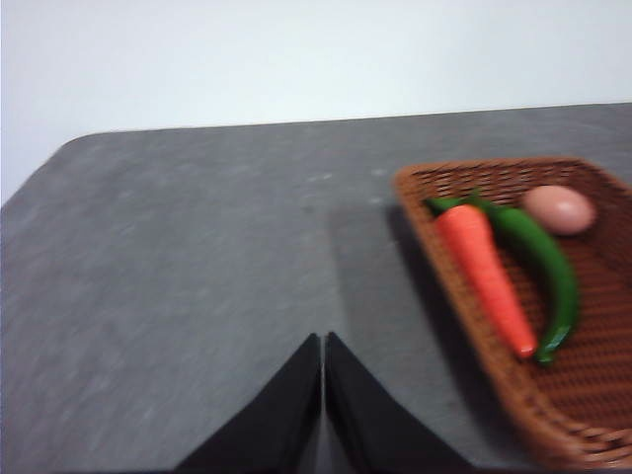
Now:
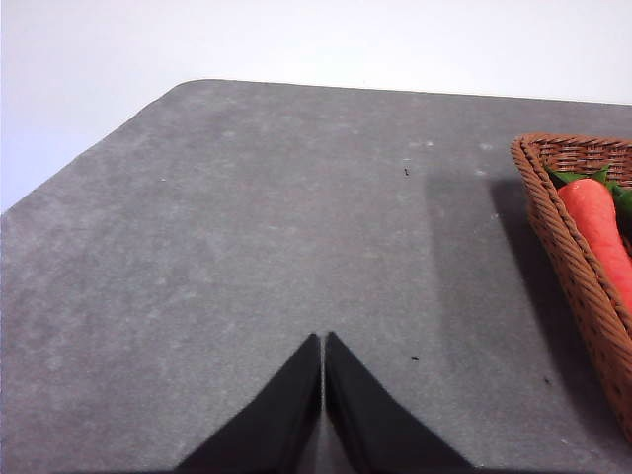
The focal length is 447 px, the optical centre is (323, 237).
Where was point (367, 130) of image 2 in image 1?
[267, 170]
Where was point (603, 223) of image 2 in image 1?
[477, 247]
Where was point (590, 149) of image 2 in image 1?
[461, 173]
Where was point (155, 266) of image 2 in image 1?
[62, 360]
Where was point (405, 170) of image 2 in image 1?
[307, 208]
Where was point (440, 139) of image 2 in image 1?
[336, 170]
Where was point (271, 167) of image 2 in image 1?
[174, 225]
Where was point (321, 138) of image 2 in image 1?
[222, 185]
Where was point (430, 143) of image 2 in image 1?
[327, 175]
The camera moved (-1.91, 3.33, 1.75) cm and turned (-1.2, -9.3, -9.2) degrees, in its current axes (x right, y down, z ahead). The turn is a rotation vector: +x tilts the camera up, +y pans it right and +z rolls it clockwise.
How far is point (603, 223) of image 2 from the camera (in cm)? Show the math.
In image 1: (477, 247)
Lens distortion: small
With the camera's turn undone = (477, 247) rotated by (1.2, 9.3, 9.2) degrees = (560, 270)
Parallax in y = 270 - 223 = 47 px
Pixels from centre = 270 - 237 = 33 px
Depth = (focal length · move down - pixels from centre · move ahead) / parallax = (447 · 3.33 - 33 · 1.75) / 47 = (1488.51 - 57.75) / 47 = 1430.76 / 47 = 30.4 cm
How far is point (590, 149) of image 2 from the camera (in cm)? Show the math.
In image 1: (461, 173)
Lens distortion: small
With the camera's turn undone = (461, 173) rotated by (1.2, 9.3, 9.2) degrees = (556, 189)
Parallax in y = 189 - 149 = 40 px
Pixels from centre = 189 - 237 = -48 px
Depth = (focal length · move down - pixels from centre · move ahead) / parallax = (447 · 3.33 - (-48) · 1.75) / 40 = (1488.51 - (-84)) / 40 = 1572.51 / 40 = 39.3 cm
